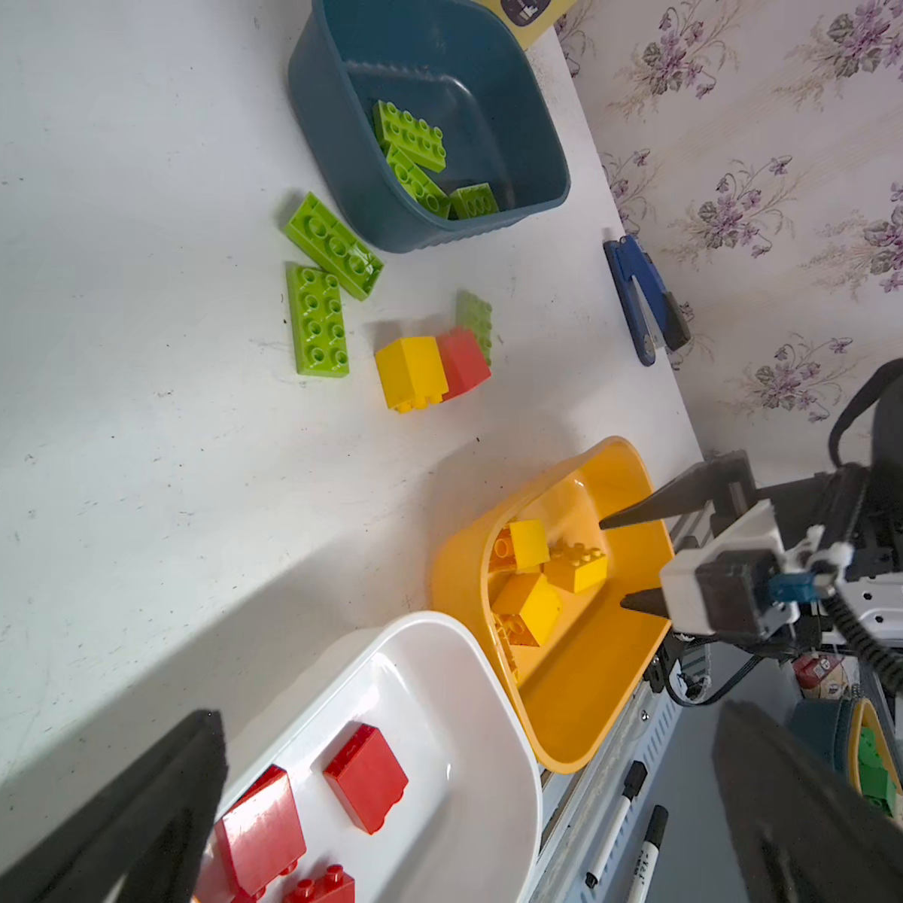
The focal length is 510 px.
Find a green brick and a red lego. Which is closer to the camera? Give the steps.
Green brick: at (316, 311), depth ≈ 31.7 cm
Red lego: at (366, 779), depth ≈ 27.6 cm
Depths: 27.6 < 31.7
Answer: red lego
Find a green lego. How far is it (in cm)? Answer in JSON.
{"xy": [316, 230], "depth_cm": 33.0}
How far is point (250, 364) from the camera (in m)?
0.292
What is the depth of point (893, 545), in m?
0.261
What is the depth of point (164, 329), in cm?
26.3
